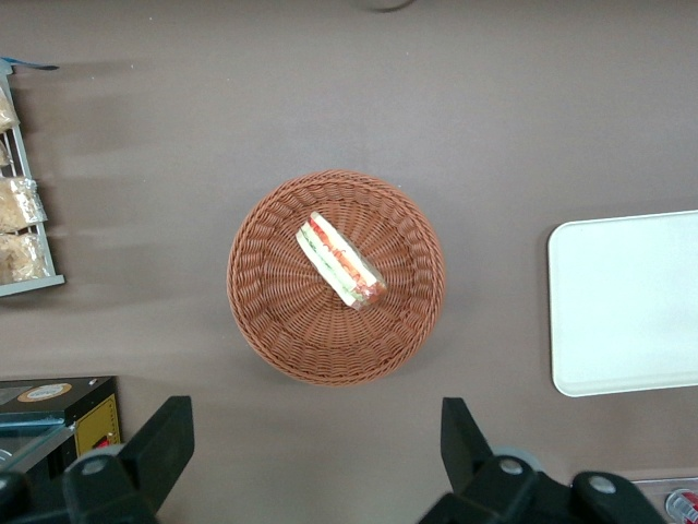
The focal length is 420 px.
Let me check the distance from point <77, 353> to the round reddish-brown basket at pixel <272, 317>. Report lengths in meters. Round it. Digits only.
0.31
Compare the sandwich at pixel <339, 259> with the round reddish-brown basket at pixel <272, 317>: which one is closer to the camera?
sandwich
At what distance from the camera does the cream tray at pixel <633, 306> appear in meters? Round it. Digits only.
0.63
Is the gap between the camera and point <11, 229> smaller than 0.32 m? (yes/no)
No.
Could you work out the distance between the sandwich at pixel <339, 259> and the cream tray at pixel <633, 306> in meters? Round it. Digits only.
0.45
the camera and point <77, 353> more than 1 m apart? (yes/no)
No.
